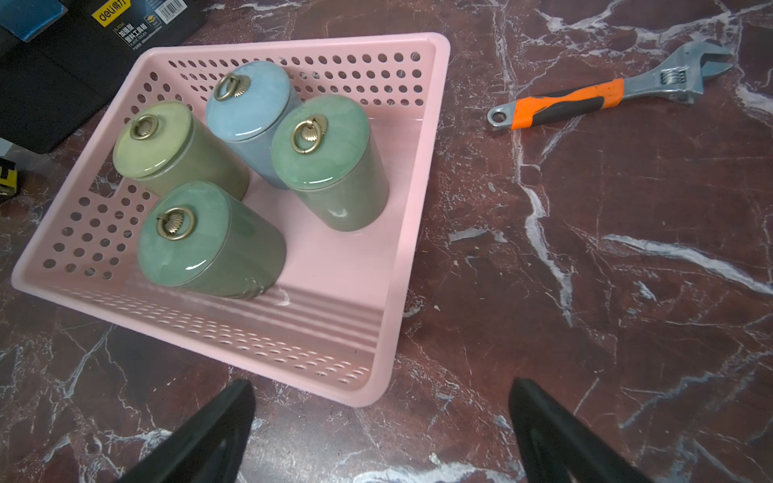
To stop the dark green canister seen at 326,159 from being pushed sideways into the pale green canister seen at 210,248, which side of the dark green canister seen at 326,159 should a stopper go on, left or right, as the camera sees it? left
Suppose I flip the picture like a mirror. Where does the pale green canister seen at 210,248 land relative to the dark green canister seen at 326,159: right or left? right
If you counted objects on each side of the photo's vertical midline, which side's count, right or left, would include the blue canister seen at 253,98? left
